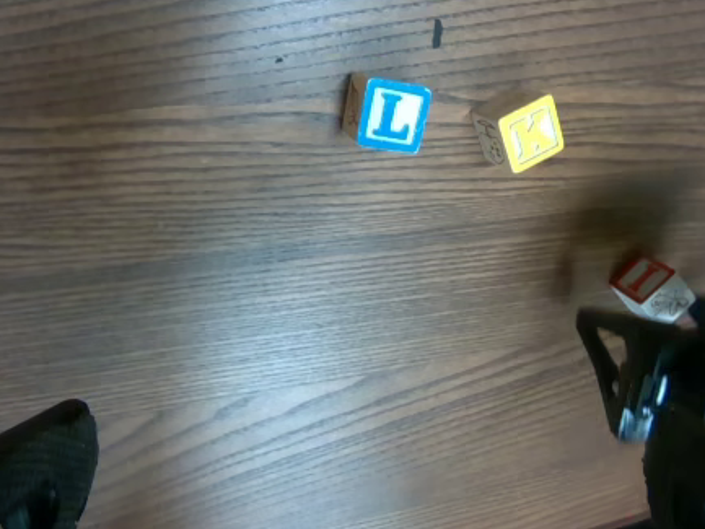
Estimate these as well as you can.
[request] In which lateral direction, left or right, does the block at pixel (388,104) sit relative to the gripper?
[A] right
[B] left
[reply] A
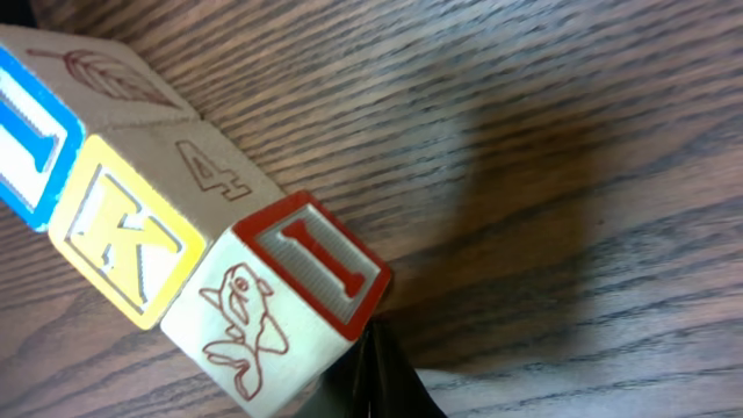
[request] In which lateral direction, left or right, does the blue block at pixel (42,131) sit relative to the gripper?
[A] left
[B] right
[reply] A
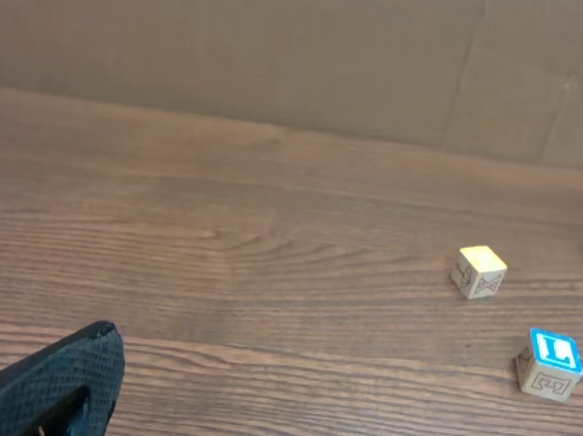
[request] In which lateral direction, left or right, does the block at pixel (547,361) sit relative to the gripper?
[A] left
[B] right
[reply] B
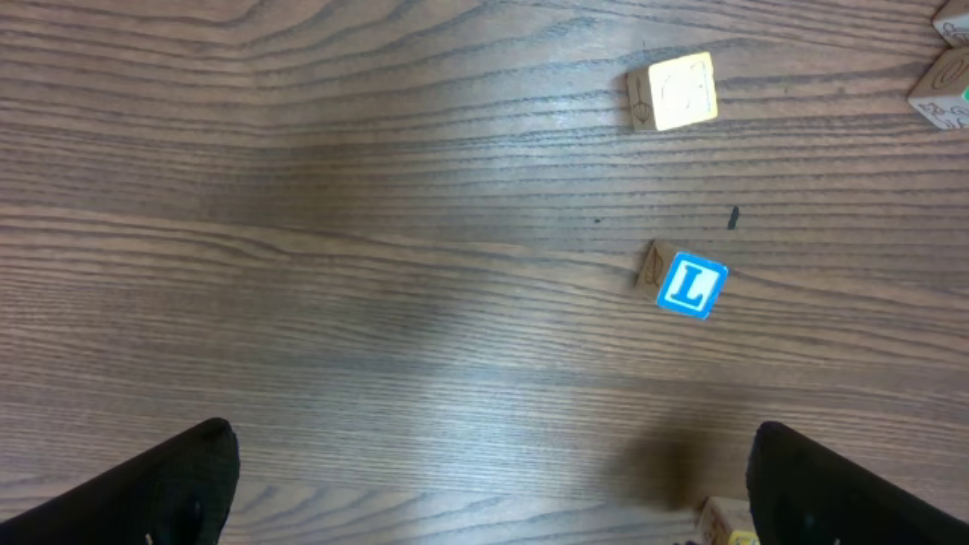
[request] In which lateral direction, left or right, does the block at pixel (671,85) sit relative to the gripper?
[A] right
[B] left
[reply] A
